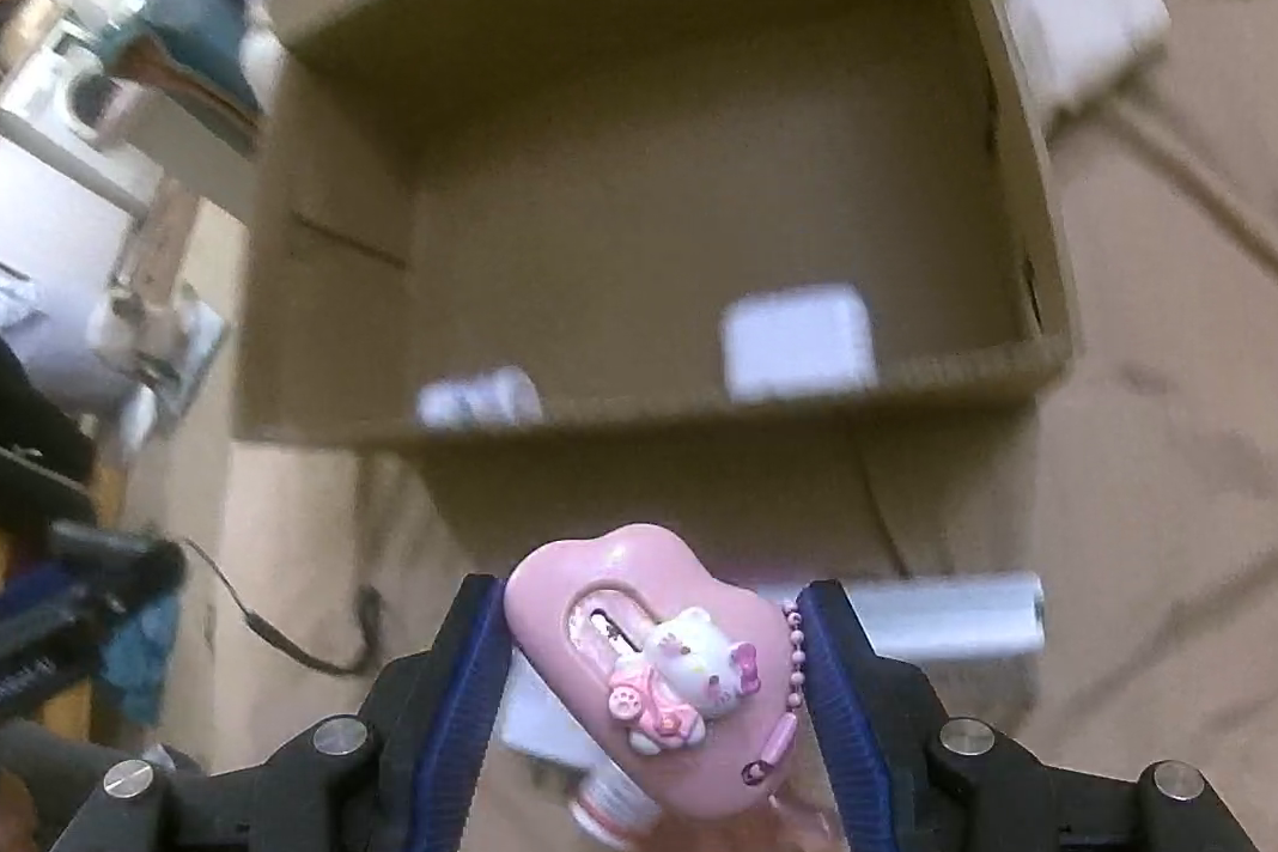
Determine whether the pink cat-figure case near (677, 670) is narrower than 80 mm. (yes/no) Yes.
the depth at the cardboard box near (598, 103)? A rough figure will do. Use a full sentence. The cardboard box near (598, 103) lies at roughly 33 cm from the camera.
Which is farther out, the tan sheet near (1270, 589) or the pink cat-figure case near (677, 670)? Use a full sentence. Looking at the tan sheet near (1270, 589) and the pink cat-figure case near (677, 670), the one further back is the tan sheet.
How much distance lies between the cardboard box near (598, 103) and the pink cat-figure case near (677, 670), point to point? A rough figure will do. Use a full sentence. In the real scene, the cardboard box near (598, 103) and the pink cat-figure case near (677, 670) are separated by 29 cm, point to point.
